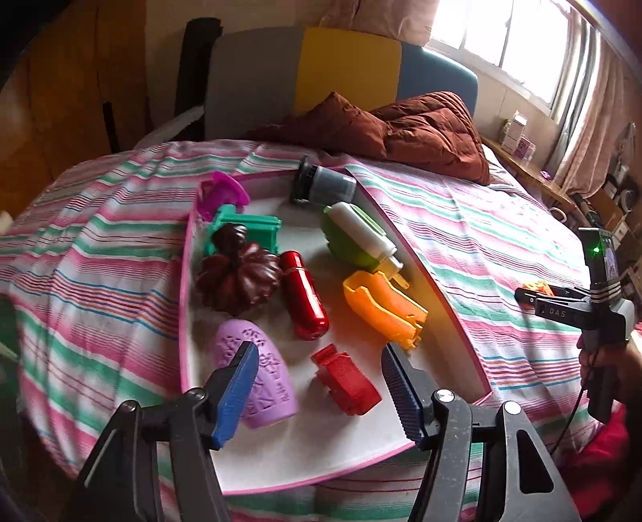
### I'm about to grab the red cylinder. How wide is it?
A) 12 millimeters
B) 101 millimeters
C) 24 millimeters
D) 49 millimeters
C)

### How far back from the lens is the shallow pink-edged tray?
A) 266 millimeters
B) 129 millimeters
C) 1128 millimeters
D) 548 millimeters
B)

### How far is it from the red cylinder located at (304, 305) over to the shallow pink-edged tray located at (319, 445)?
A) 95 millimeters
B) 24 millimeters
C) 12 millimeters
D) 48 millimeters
A)

